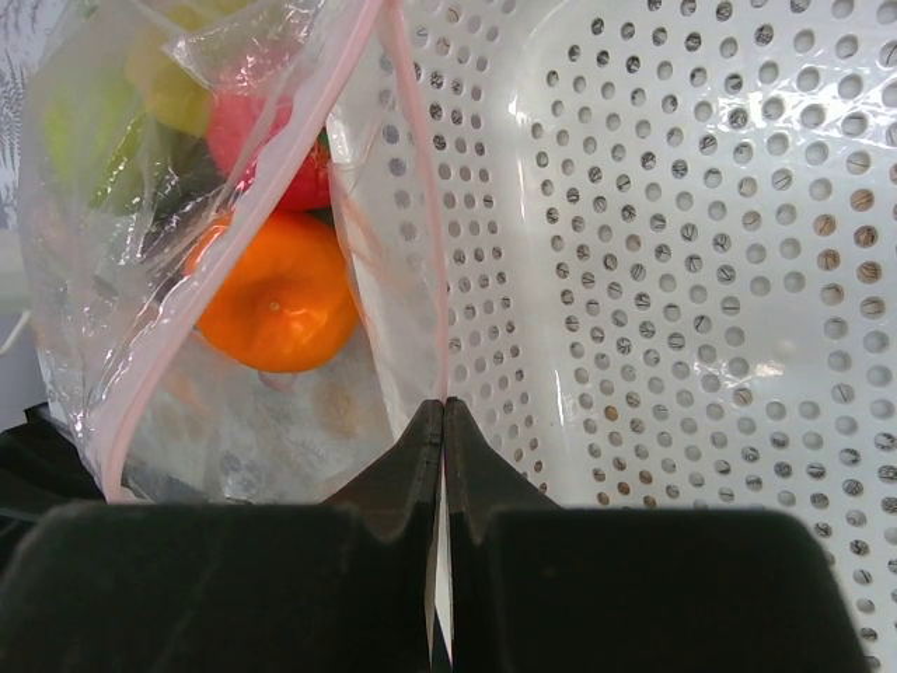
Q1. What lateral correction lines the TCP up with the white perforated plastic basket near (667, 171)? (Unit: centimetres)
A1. 8.4 centimeters right

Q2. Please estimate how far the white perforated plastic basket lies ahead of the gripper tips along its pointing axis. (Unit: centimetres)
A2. ~10.2 centimeters

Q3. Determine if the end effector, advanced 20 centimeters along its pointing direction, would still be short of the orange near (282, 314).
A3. nope

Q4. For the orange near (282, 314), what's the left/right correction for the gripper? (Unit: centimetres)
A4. 7.7 centimeters left

